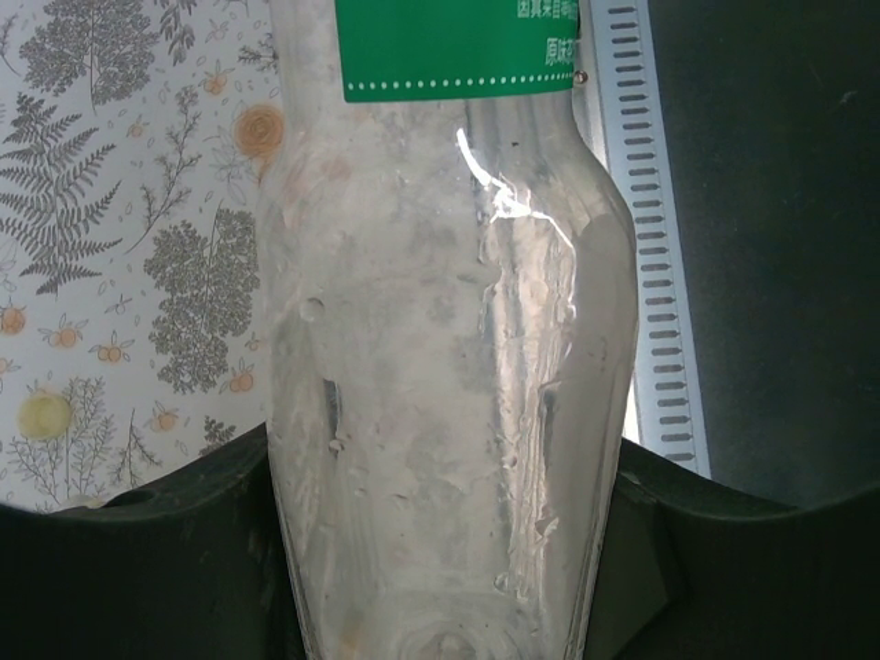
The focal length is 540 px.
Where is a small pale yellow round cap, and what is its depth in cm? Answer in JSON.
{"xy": [44, 413], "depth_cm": 36.6}
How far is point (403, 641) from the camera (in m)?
0.08
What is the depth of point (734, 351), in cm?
34.3
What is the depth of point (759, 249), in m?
0.35
